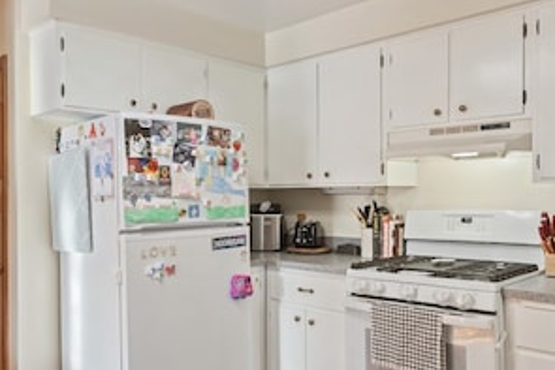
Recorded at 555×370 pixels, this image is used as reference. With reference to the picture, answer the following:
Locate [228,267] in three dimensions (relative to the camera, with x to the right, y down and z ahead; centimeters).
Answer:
(-26, 44, 286)

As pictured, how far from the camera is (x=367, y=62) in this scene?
317cm

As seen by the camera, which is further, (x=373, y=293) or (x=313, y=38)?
(x=313, y=38)

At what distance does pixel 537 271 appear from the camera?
260cm

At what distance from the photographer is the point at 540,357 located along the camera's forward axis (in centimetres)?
217

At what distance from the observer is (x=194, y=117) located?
2.85m

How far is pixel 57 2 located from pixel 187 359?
186 cm

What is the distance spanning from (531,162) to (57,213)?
2410 millimetres

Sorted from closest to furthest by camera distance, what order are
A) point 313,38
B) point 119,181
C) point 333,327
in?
point 119,181 → point 333,327 → point 313,38

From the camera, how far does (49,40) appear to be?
2786 millimetres

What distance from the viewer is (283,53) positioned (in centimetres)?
362

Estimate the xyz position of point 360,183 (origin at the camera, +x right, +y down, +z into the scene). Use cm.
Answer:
(48, -1, 319)

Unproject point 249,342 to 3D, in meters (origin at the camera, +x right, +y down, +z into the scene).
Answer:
(-0.16, 0.87, 2.95)

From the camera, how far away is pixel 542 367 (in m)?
2.16

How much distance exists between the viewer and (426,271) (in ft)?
8.27

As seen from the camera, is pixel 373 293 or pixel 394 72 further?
pixel 394 72

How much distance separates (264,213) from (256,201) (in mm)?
447

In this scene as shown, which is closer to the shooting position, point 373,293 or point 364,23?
point 373,293

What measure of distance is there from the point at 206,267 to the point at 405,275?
98 centimetres

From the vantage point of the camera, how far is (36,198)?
2.92 m

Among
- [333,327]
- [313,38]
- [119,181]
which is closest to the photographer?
[119,181]

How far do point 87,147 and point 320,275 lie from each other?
54.1 inches

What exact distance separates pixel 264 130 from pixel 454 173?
4.26 feet
